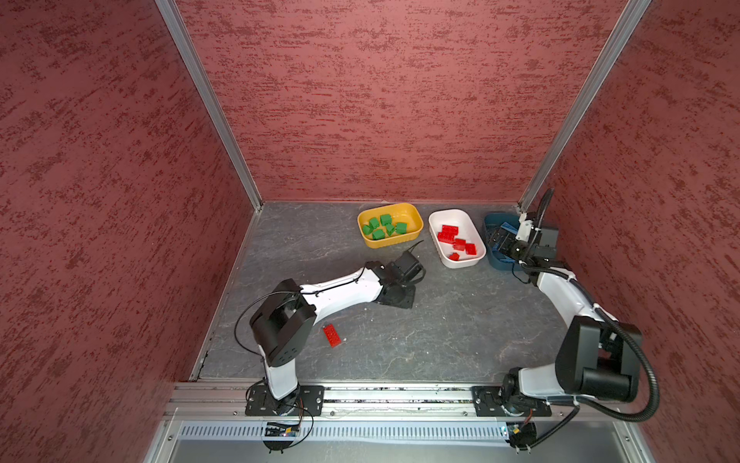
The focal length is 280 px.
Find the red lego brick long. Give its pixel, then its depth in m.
(333, 338), 0.853 m
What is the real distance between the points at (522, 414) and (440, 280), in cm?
43.4
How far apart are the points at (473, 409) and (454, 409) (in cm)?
5.1
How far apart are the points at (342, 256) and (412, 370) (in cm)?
47.1
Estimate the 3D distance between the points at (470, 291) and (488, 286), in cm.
6.8
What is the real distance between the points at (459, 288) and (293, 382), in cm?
60.7
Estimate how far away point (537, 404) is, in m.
0.69
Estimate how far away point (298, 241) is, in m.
1.11
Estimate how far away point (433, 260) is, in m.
1.05
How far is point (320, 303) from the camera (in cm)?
49.1
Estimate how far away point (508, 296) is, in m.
0.96
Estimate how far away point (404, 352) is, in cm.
84.6
